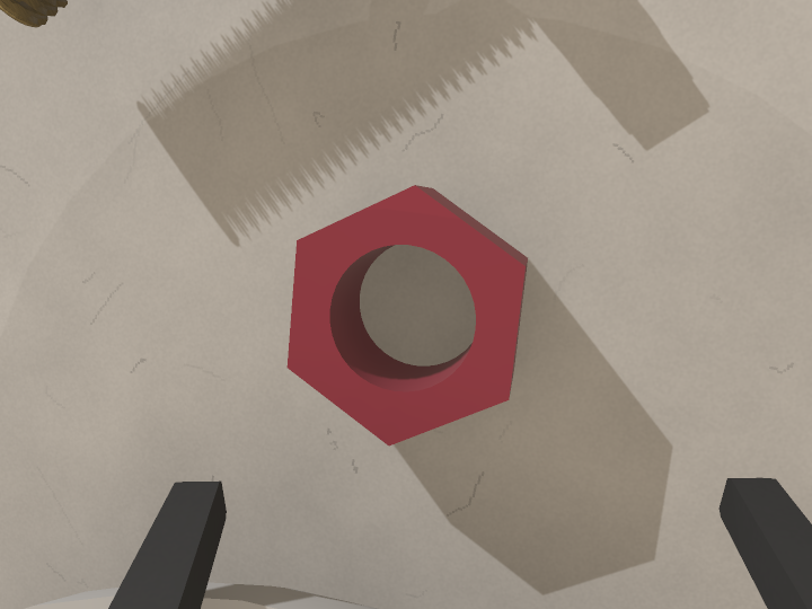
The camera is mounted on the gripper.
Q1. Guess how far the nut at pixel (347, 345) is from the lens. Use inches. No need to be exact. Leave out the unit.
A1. 5

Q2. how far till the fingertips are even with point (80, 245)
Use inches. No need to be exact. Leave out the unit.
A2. 2

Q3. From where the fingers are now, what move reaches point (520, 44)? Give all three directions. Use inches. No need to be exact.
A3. right by 0, then up by 2, then forward by 2

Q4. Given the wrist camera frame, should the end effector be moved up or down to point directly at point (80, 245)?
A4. up

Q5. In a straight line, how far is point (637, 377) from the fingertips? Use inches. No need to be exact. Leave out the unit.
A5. 2

